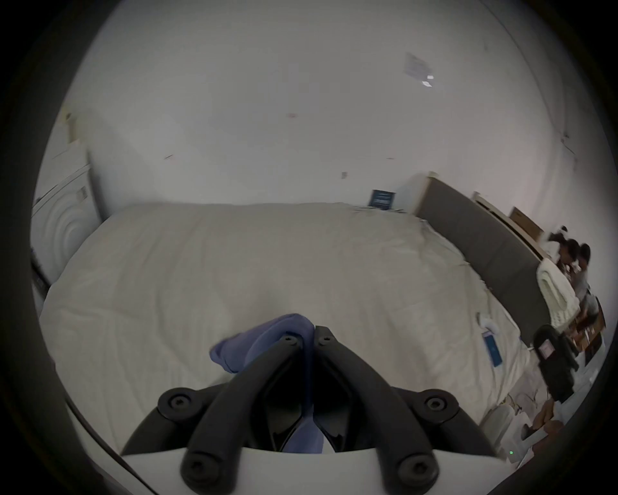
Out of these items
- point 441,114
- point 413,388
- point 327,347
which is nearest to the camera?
point 327,347

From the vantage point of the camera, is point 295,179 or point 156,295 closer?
point 156,295

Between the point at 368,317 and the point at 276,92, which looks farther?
the point at 276,92

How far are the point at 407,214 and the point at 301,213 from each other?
0.71 m

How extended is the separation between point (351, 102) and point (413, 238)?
779mm

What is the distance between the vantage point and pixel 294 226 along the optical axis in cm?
78.6

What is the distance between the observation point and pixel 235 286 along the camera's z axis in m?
0.48

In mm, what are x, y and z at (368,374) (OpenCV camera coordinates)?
(24, 51, 60)

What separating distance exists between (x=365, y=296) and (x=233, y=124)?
94.2 centimetres

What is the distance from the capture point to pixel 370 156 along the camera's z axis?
94.1 centimetres

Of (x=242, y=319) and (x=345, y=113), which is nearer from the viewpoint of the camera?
(x=242, y=319)

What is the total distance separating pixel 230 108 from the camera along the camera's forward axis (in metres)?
0.65

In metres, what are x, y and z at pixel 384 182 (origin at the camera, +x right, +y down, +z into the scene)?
(0.483, -0.422, 1.061)

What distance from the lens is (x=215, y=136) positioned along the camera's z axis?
2.367 feet

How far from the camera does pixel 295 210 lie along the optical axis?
903 millimetres

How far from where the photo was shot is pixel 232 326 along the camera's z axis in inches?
15.39

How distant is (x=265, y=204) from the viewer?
3.039ft

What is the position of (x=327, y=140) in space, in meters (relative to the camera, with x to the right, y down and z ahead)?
(0.096, -0.565, 0.850)

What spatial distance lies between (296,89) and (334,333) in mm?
1008

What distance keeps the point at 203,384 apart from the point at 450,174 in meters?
1.80

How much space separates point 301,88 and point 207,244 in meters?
0.82

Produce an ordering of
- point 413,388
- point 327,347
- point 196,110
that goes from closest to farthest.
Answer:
point 327,347 → point 413,388 → point 196,110

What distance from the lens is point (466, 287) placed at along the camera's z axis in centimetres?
59.4
